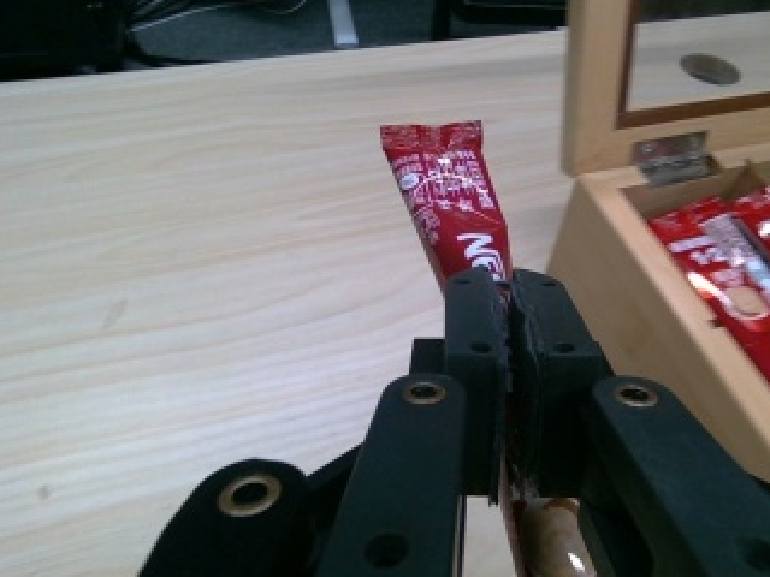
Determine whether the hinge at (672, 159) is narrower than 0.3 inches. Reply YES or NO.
NO
